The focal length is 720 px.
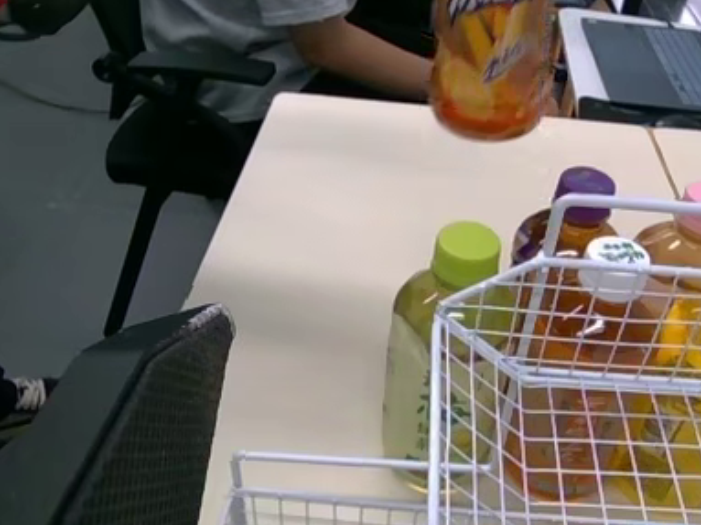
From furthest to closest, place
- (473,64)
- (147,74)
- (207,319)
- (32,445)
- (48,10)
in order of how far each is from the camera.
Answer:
(147,74)
(48,10)
(473,64)
(207,319)
(32,445)

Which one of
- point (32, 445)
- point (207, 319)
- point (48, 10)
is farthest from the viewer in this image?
point (48, 10)

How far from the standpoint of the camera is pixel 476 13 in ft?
0.912

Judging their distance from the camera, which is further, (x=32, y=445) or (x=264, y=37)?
(x=264, y=37)

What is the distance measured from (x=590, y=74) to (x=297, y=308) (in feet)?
2.867

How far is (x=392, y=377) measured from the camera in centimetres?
37.2

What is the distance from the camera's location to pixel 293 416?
0.437 metres

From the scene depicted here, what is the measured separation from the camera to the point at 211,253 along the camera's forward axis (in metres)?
0.556

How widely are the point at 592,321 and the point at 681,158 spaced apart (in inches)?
17.85

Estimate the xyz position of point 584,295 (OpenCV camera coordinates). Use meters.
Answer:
(0.109, 0.016, 0.326)

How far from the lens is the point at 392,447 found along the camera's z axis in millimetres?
398

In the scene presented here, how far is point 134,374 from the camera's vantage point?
2.93 inches

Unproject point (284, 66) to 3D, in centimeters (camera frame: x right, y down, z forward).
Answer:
(-9.6, -28.5, 105.8)

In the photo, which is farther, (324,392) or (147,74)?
(147,74)

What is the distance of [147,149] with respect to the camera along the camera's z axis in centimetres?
112.7

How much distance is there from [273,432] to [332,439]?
0.035 m

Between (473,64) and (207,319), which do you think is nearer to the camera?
(207,319)

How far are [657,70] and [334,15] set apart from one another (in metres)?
0.598

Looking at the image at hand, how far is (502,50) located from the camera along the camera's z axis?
284mm

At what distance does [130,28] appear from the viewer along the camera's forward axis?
1.142 meters

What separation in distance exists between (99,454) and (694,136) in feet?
2.566

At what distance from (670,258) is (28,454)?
0.356 meters

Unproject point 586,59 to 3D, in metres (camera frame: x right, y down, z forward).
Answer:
(0.414, -0.358, 1.226)
